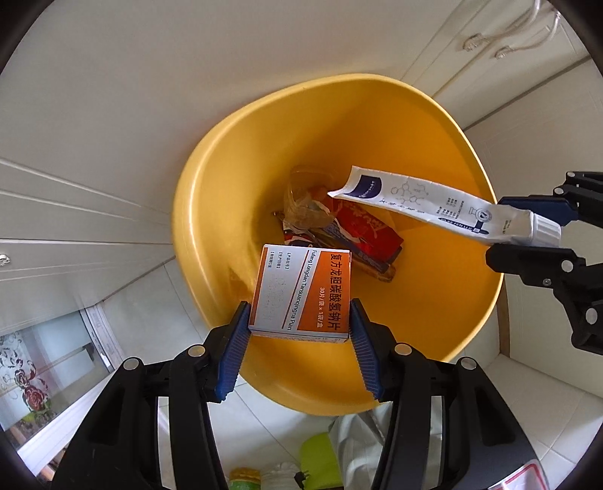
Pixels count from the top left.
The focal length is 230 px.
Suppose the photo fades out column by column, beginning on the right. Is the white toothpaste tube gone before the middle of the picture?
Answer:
yes
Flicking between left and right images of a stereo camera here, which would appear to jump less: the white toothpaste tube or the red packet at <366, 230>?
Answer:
the red packet
